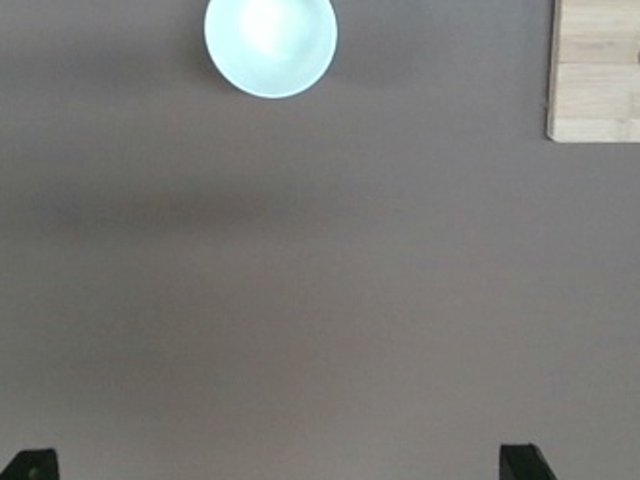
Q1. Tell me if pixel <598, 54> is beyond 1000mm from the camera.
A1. no

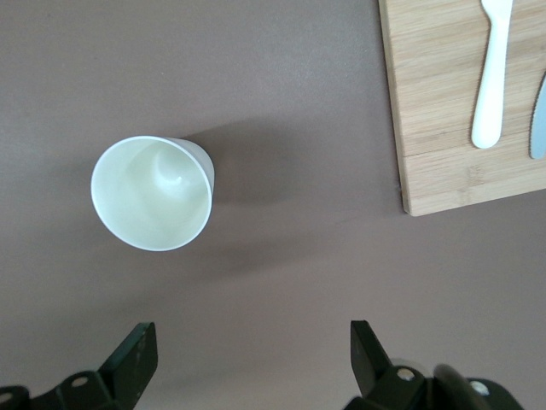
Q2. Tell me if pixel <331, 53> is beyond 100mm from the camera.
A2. yes

